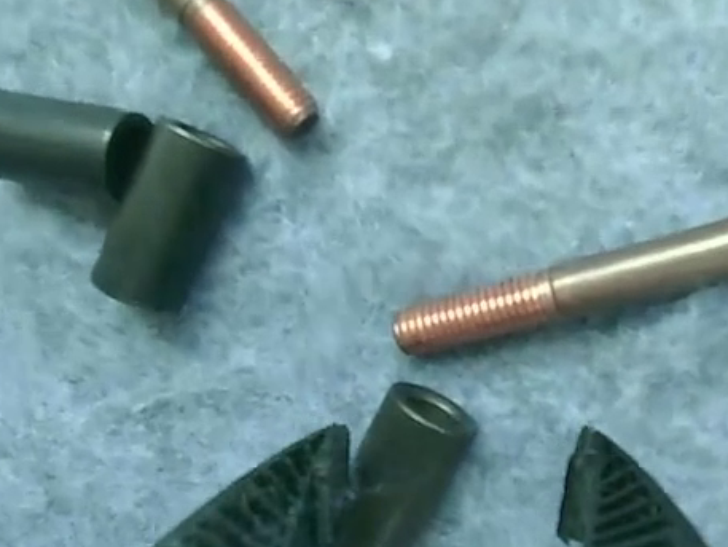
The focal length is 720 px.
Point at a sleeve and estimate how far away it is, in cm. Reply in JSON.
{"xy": [394, 482], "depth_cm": 12.3}
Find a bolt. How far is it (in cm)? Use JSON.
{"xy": [622, 270], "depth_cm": 11.6}
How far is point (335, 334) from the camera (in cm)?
13.9
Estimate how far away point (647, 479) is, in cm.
10.9
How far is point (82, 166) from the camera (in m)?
0.134
